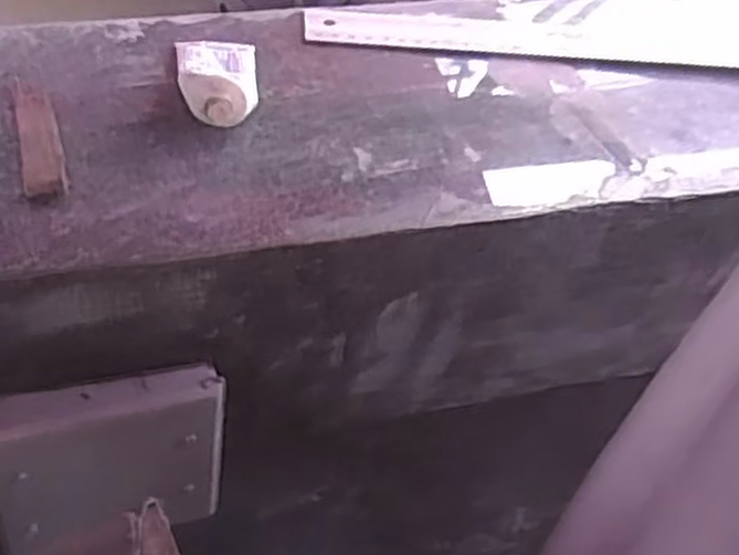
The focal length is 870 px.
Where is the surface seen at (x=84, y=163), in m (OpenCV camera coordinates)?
(-0.138, -0.056, 0.411)

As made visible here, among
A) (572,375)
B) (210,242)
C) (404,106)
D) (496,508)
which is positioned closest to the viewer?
(210,242)

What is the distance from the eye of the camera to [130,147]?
0.42m

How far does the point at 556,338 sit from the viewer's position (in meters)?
0.52

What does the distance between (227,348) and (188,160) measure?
0.309 feet

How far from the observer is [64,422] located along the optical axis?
0.38m

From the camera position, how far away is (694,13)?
69.6cm

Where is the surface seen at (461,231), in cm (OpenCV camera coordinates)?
(4.2, -2.1, 42.1)

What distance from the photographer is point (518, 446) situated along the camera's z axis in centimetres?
69.4

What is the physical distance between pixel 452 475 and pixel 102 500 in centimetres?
32.7

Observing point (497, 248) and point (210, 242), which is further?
point (497, 248)

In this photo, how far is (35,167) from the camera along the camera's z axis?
40.0 centimetres

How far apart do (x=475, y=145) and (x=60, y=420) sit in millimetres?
253

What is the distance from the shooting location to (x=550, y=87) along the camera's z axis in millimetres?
536

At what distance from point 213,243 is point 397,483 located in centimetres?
34.8

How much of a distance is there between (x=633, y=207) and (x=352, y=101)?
15.6 centimetres

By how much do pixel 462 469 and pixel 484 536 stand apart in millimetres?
127

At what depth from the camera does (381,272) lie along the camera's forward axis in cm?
42.2

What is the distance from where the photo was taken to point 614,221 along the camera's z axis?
457 mm

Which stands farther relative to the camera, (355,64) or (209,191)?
(355,64)

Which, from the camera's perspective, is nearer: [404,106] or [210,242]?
[210,242]

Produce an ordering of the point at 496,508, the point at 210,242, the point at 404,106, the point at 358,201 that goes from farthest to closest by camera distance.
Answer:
1. the point at 496,508
2. the point at 404,106
3. the point at 358,201
4. the point at 210,242

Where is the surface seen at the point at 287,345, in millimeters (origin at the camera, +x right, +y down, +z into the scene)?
(-41, 34, 435)
